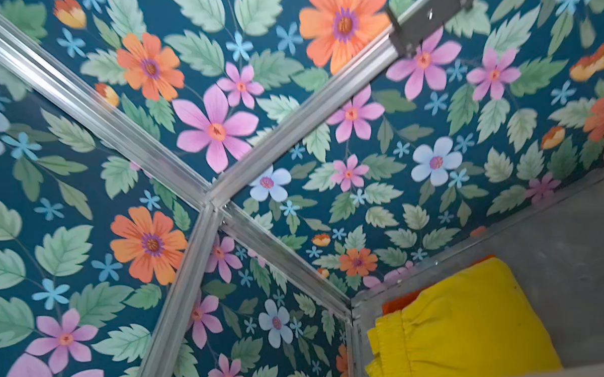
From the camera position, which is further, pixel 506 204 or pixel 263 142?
pixel 506 204

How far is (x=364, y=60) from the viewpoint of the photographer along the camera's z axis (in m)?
0.464

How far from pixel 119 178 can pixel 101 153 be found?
4.2 cm

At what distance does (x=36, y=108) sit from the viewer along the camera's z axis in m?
0.504

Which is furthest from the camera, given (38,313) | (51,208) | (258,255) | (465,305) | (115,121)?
(258,255)

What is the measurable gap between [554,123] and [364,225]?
1.181 ft

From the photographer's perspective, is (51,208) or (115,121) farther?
(115,121)

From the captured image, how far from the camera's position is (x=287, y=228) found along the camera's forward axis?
688mm

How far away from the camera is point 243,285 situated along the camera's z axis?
0.616m

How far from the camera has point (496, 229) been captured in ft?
2.062

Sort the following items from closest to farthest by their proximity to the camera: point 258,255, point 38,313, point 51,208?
point 38,313 → point 51,208 → point 258,255

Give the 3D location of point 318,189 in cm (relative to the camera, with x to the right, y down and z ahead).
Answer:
(3.2, 0.5, 62.8)

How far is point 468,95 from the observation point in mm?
517

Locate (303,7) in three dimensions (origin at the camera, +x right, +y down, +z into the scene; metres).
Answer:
(0.004, -0.212, 0.462)

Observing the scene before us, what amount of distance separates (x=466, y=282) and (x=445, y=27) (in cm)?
35.7

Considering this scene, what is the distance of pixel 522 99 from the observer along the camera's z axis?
515 mm

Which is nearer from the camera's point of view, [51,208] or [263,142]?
[51,208]

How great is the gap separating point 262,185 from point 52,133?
0.994 ft

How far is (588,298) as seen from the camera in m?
0.440

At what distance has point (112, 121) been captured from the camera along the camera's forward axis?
0.549m

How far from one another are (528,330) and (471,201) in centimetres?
25.1

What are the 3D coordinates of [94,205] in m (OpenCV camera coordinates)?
(-0.281, 0.025, 0.487)

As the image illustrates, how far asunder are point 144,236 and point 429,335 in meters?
0.460
